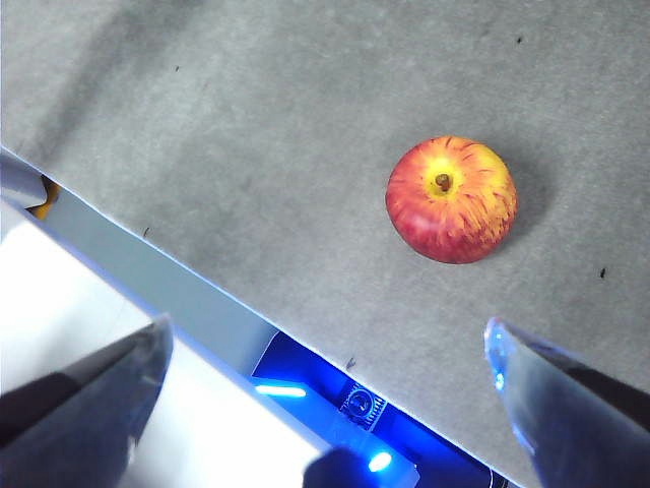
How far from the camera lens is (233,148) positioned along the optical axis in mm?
392

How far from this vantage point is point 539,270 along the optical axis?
27.9 cm

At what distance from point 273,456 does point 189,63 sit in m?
0.434

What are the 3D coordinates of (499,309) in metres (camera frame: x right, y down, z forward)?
(0.102, 0.041, 0.283)

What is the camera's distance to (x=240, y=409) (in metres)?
0.082

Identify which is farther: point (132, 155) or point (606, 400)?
point (132, 155)

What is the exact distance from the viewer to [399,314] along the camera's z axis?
0.305 metres

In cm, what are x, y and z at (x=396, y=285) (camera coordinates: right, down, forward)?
(4.3, 2.9, 31.1)

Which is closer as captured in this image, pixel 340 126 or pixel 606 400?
pixel 606 400

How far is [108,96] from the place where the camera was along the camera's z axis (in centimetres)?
47.0

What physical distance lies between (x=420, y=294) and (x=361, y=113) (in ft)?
0.482

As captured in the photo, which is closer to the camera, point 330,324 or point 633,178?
point 633,178

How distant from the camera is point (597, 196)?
27.7 cm

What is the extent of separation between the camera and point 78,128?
475mm

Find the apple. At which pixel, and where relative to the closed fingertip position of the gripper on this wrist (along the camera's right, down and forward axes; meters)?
(452,199), offset (0.064, -0.049, 0.111)

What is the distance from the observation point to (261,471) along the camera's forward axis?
0.066 m

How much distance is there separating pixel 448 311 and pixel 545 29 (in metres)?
0.203

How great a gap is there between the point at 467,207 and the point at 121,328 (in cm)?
31.2
